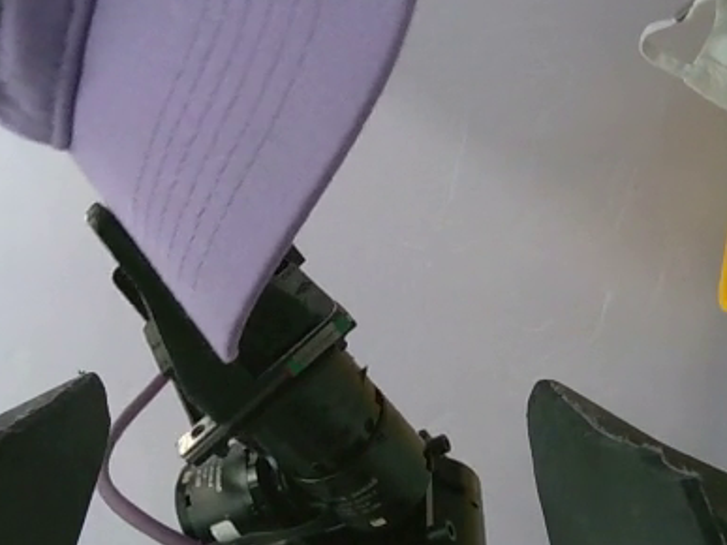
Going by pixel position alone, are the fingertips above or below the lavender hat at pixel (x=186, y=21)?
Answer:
below
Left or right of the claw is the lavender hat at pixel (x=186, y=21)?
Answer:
left
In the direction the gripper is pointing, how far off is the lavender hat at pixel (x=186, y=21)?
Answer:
5.3 centimetres
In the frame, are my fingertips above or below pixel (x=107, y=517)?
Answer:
above
